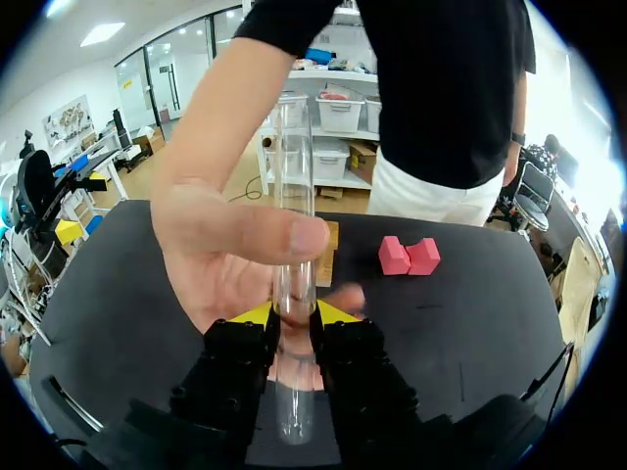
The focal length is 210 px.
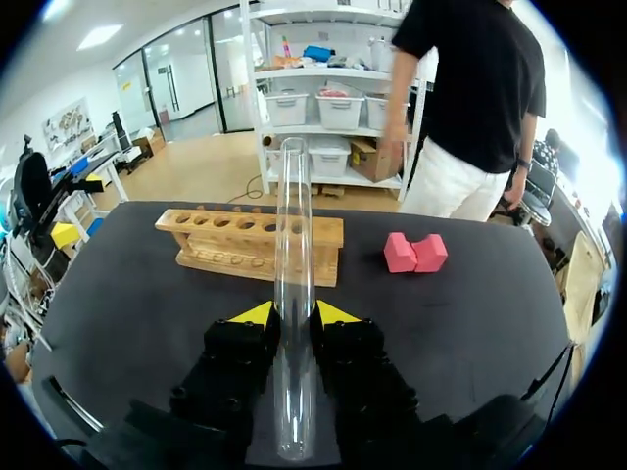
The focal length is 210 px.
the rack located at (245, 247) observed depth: 28.7 cm
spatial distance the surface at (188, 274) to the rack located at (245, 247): 9.9 cm
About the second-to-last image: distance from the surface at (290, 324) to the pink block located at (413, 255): 24.7 cm
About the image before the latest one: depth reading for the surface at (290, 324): 9.3 cm
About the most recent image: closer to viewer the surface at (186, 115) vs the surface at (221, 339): the surface at (221, 339)
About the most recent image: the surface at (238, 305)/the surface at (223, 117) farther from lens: the surface at (223, 117)
